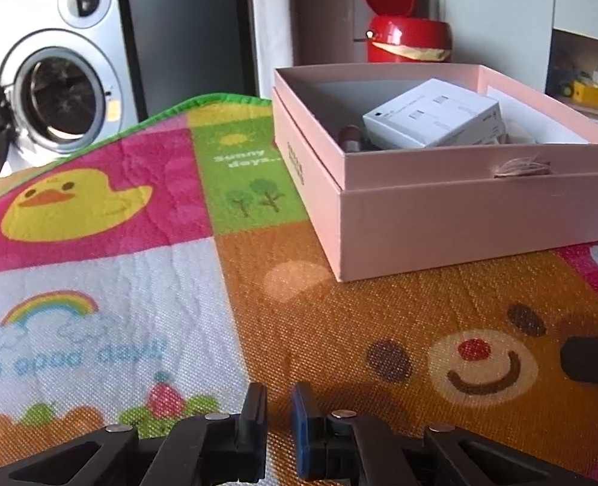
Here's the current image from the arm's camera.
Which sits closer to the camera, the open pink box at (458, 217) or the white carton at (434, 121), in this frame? The open pink box.
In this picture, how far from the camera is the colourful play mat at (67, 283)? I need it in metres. About 0.231 metres.
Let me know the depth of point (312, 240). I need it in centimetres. About 26.0 centimetres.
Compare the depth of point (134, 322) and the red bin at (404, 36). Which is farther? The red bin at (404, 36).
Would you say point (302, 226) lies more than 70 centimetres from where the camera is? No.
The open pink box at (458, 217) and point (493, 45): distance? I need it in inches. About 62.6 inches.
